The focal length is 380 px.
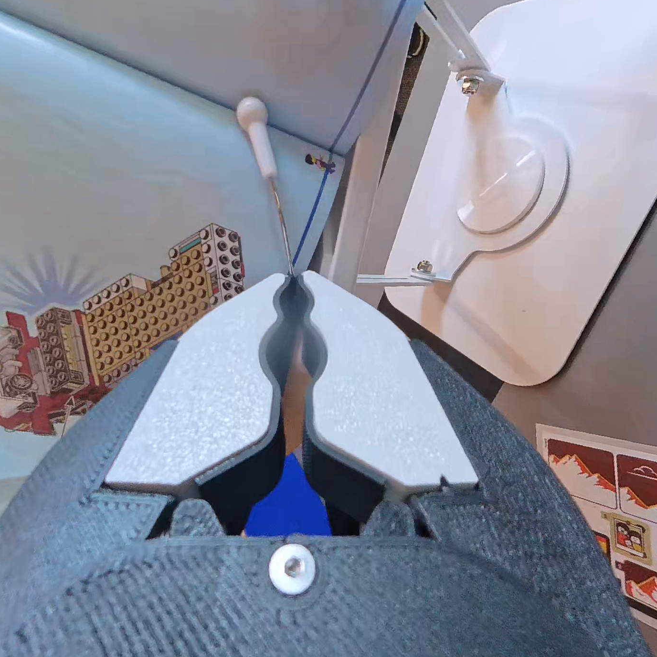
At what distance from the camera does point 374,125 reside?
0.131 m

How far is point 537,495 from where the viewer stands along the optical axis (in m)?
0.068

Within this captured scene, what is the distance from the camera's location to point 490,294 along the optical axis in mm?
270

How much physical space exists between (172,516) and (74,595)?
0.61 inches

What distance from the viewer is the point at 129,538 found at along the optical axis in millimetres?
56

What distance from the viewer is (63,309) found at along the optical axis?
0.129 metres

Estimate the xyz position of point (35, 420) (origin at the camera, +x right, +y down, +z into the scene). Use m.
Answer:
(-0.113, 0.035, 0.140)

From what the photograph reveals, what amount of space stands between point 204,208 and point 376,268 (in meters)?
0.263

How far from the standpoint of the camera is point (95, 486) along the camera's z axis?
6.2cm

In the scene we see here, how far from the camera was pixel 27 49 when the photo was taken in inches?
4.03

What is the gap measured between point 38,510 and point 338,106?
0.132 metres

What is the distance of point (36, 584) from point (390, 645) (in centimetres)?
4.6

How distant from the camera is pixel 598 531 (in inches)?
8.80

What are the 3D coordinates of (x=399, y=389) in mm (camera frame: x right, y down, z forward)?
(15, 13, 85)

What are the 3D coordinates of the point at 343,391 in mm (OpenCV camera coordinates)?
(2, 13, 83)

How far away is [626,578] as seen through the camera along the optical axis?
8.41 inches

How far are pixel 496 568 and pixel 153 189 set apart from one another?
0.430ft

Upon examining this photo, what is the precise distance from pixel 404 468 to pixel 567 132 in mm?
244
